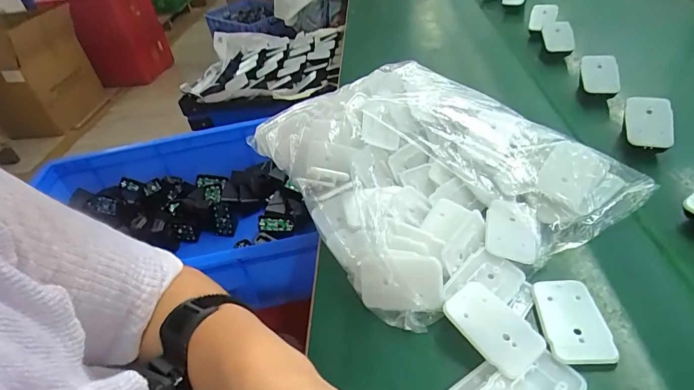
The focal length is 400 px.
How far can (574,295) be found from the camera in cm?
31.1

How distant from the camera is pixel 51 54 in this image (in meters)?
1.697

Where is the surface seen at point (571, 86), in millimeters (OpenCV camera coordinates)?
(316, -153, 566)

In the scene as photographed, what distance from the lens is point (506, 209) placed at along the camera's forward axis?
14.51 inches

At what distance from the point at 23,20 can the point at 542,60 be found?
203.3cm

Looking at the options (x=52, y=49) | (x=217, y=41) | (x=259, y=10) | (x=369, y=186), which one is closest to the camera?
(x=369, y=186)

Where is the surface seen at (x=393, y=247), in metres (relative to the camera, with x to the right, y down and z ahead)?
(0.040, 0.045, 0.345)

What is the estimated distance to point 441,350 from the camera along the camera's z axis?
31.0 cm

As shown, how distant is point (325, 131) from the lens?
1.400 feet

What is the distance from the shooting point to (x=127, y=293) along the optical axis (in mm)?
268

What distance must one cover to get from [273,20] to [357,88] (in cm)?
157.4

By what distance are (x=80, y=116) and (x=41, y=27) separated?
394mm

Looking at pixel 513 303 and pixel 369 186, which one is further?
pixel 369 186

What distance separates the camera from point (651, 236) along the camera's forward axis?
35.2 cm

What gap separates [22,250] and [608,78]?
59.2cm

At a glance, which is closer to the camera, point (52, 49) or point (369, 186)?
point (369, 186)

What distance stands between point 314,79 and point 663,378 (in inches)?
35.04

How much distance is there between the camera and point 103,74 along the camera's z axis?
208.5 cm

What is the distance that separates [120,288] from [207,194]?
57.5cm

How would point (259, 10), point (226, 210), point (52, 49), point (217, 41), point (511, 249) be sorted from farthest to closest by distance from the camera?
point (259, 10) → point (52, 49) → point (217, 41) → point (226, 210) → point (511, 249)

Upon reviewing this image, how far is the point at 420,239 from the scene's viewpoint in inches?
13.54

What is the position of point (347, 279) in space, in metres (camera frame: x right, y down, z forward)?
(0.001, 0.076, 0.360)

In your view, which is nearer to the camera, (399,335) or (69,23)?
(399,335)
